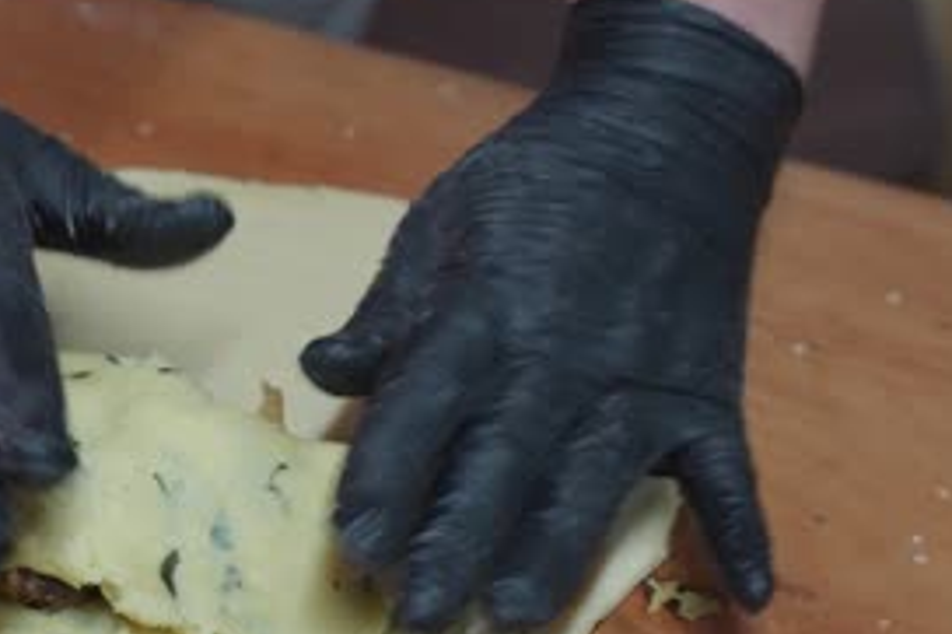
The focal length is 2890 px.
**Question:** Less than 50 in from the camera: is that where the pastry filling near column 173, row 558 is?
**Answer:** Yes

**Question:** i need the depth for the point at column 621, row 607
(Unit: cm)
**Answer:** 88 cm

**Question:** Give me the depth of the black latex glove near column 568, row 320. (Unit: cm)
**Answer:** 84 cm

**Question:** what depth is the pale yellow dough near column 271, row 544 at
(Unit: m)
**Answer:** 0.84 m

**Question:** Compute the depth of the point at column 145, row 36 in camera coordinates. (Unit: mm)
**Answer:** 1064 mm

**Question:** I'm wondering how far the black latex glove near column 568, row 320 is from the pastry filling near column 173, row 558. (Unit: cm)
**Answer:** 13 cm

